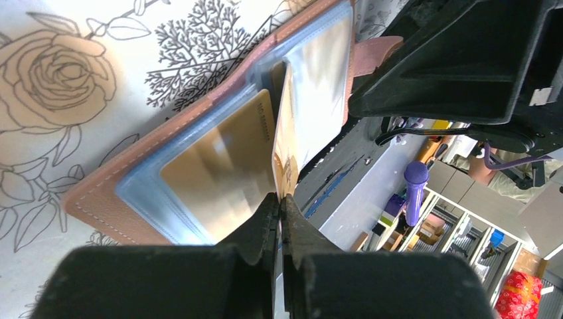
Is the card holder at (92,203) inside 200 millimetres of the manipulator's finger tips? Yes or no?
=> yes
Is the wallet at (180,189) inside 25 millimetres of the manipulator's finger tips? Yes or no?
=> no
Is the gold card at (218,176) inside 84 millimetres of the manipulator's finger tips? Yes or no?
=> yes
